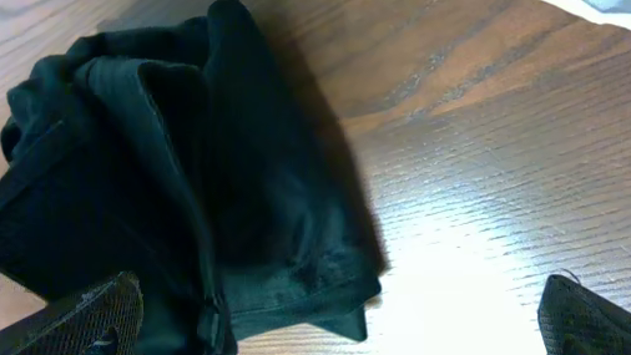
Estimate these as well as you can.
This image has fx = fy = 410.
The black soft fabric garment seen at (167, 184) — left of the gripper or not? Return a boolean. True
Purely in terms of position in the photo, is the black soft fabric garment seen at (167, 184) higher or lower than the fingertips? Higher.
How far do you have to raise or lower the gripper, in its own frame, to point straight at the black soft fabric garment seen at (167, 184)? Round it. Down by 3 cm.
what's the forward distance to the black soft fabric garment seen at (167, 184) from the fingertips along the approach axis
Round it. Roughly 11 cm.
